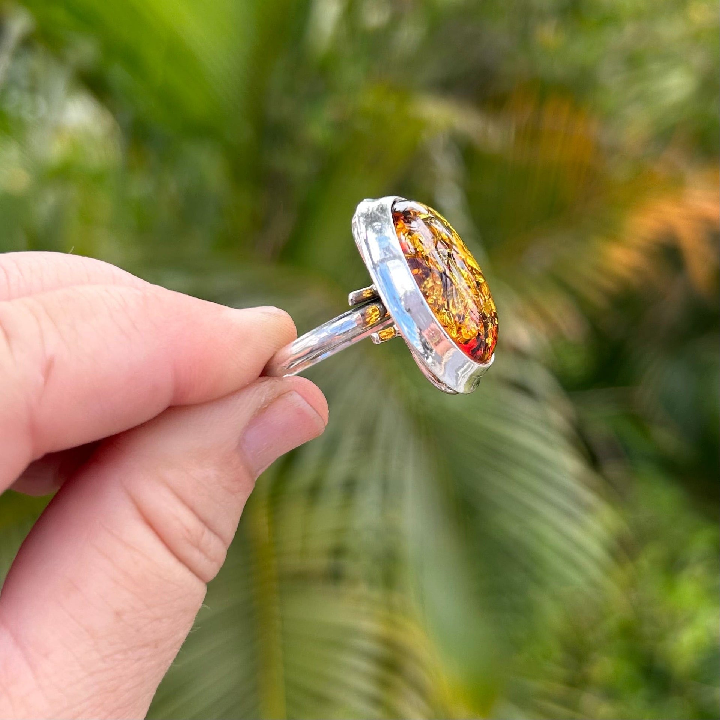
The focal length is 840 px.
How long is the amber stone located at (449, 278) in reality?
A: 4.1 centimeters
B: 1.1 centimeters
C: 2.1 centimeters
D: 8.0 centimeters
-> C
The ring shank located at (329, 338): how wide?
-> 0.4 centimeters
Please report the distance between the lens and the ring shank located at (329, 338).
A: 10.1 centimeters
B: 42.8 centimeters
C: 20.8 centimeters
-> A
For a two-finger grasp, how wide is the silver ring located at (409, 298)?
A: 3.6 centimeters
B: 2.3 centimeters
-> B
